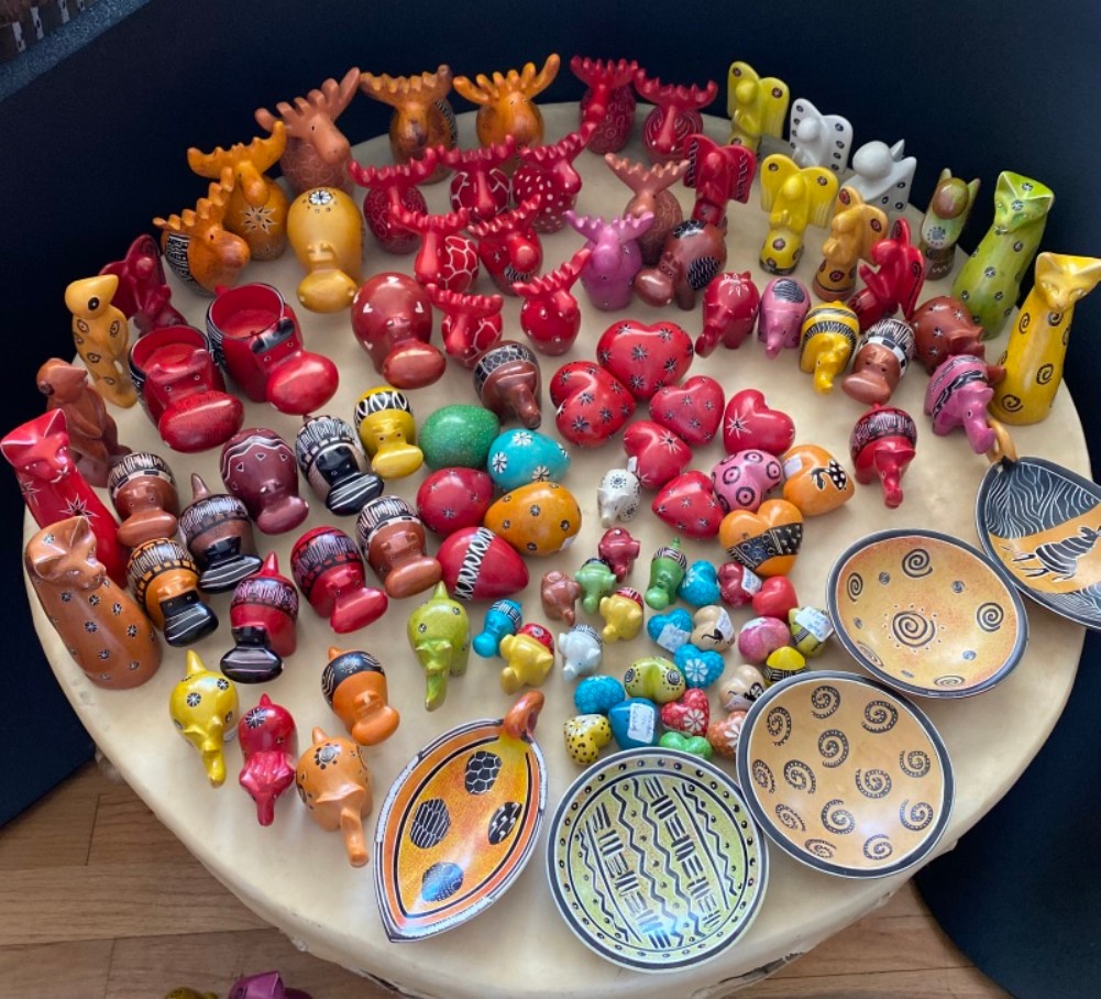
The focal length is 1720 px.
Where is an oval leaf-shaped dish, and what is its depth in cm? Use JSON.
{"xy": [460, 823], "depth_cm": 81.7}
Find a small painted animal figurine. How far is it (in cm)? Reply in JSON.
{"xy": [89, 607], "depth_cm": 81.1}
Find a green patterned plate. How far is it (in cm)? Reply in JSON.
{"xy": [656, 860], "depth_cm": 81.3}
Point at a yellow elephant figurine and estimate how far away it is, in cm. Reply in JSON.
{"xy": [205, 714], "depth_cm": 80.7}
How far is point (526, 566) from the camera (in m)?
0.883
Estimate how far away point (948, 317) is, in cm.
93.7
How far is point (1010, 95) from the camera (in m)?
0.969
